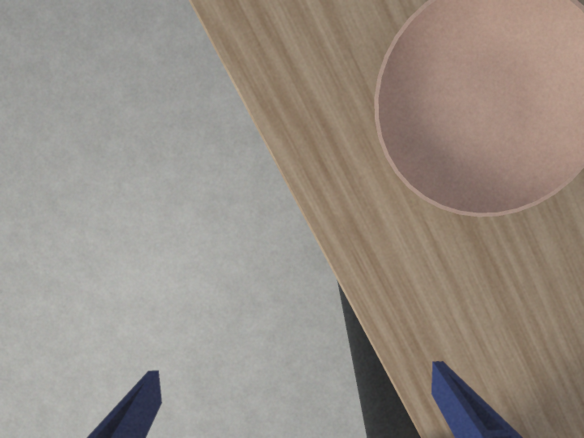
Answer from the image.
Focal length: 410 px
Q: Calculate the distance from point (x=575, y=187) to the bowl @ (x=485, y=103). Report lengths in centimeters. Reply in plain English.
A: Point (x=575, y=187) and the bowl @ (x=485, y=103) are 10.5cm apart.
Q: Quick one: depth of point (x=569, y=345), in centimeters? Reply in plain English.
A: The distance between the camera and point (x=569, y=345) comes out to 36.8cm.
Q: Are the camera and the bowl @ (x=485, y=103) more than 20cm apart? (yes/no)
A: yes
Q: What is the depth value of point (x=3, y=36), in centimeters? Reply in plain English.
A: In this image, the depth of point (x=3, y=36) is roughly 118.7cm.
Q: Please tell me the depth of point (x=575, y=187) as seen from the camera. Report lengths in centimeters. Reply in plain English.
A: Point (x=575, y=187) is at a depth of 34.2cm.
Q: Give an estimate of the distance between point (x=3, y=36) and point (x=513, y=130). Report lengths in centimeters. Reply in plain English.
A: Point (x=513, y=130) lies at a distance from point (x=3, y=36) of about 139.3cm.
